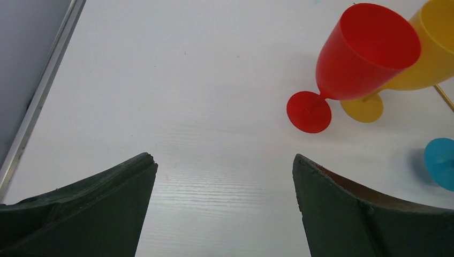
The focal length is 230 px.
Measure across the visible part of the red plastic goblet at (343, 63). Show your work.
Real span ≈ 18.0 cm
Edge pixels: (287, 105), (404, 18)
Span in pixels = √((404 − 287)² + (105 − 18)²) = 146 px
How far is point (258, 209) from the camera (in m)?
0.31
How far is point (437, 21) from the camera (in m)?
0.27
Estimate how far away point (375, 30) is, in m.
0.25
